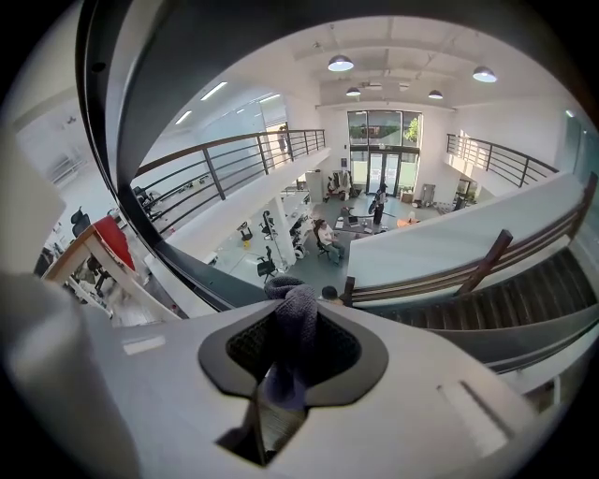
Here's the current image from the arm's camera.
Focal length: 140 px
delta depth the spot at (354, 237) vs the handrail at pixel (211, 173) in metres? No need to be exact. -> 2.6
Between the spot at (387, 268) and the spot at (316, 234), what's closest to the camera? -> spot at (387, 268)
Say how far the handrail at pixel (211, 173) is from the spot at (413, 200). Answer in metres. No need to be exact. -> 8.0
